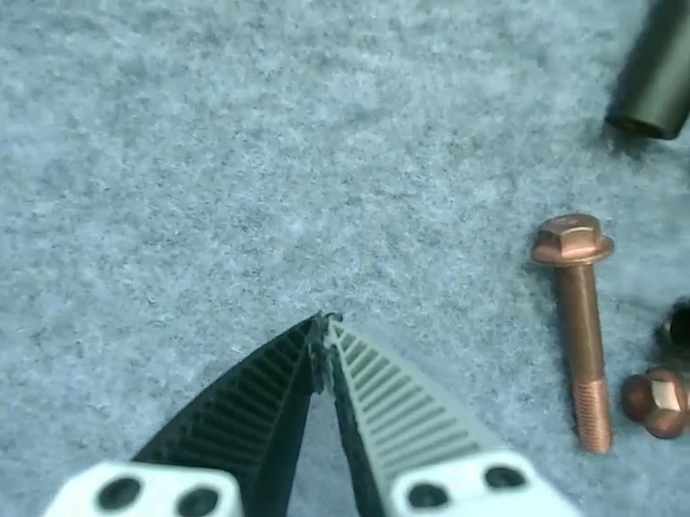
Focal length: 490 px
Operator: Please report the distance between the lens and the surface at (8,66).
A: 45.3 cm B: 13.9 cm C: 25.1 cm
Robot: B
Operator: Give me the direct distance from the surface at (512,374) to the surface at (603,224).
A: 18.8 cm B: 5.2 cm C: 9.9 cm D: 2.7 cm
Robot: B
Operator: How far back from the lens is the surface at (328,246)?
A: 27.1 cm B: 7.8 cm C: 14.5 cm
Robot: C
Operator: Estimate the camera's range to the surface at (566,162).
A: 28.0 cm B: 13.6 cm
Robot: B
